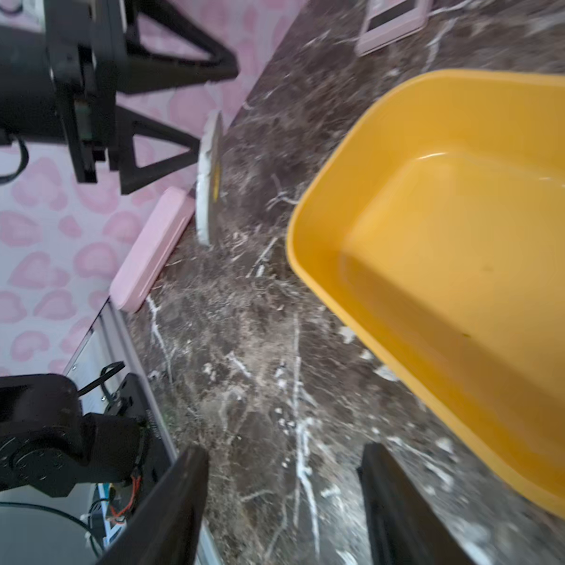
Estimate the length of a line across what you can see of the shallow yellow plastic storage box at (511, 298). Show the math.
Real span: about 19.7 cm
Opposite edges: (511, 74), (511, 484)
Span in the image = 484 - 74 = 410 px
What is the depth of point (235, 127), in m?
0.537
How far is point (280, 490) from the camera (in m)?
0.247
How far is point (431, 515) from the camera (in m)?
0.067
